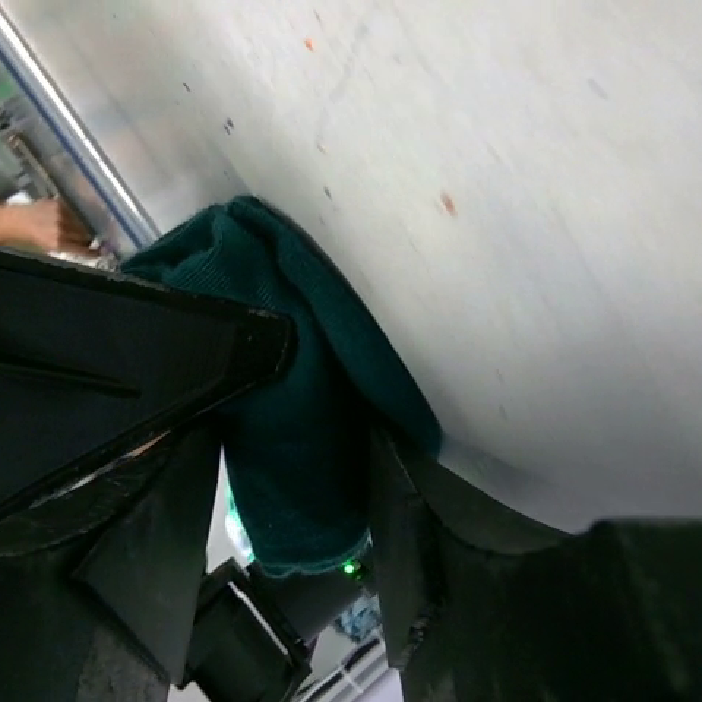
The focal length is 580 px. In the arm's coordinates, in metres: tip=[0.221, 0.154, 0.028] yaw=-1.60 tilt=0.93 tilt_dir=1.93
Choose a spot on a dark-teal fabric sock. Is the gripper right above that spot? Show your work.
Dark-teal fabric sock: at (294, 438)
Spot straight below the gripper: (291, 419)
Error right in the picture ≈ 0.008 m
Error up in the picture ≈ 0.014 m, after correcting for the viewing angle (in raw pixels, the point is below the landing spot)
Picture right, in the arm's axes = (cos(yaw), sin(yaw)) = (cos(-1.60), sin(-1.60)) = (-0.029, -1.000)
Picture up, in the arm's axes = (-sin(yaw), cos(yaw)) = (1.000, -0.029)
Move = error right × picture right + error up × picture up = 0.008 × (-0.029, -1.000) + 0.014 × (1.000, -0.029) = (0.014, -0.008) m
New position = tip + move = (0.221, 0.154) + (0.014, -0.008) = (0.235, 0.146) m
Distance to move = √(0.014² + (-0.008)²) = 0.016 m
Lined up (within 0.02 m)? 0.016 < 0.02, so yes
